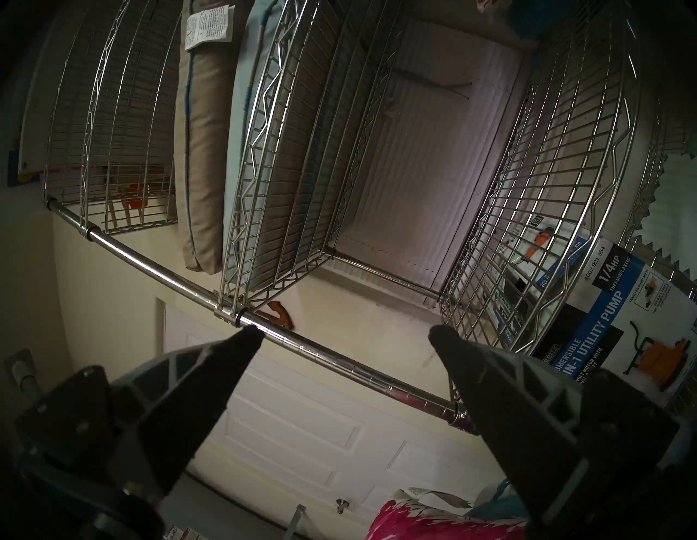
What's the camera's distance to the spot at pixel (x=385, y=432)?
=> 41.2 inches
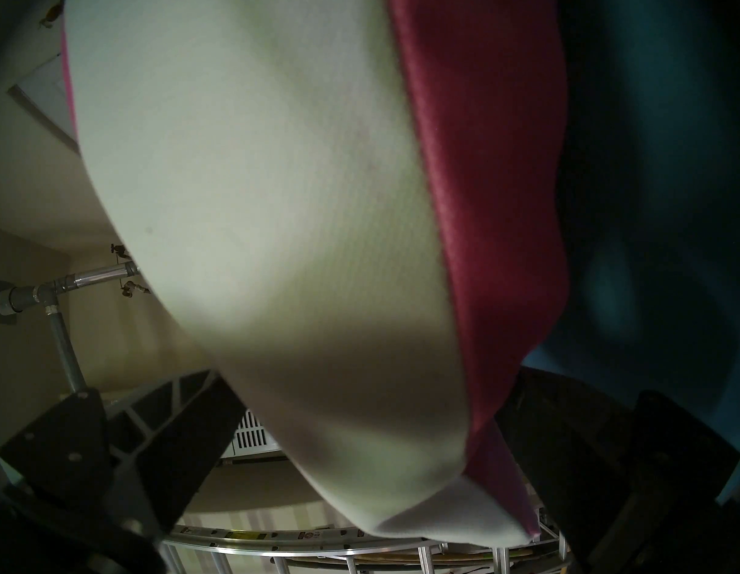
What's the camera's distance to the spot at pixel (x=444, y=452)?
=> 2.5 inches
